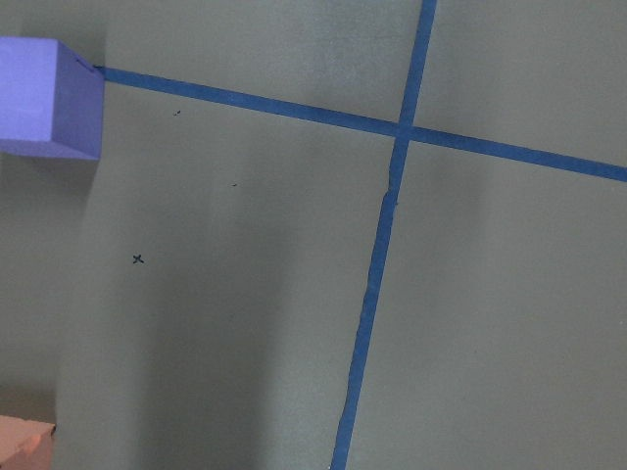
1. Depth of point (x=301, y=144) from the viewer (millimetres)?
320 mm.
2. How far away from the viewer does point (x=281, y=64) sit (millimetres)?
320 mm.
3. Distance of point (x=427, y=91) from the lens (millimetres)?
321 mm.
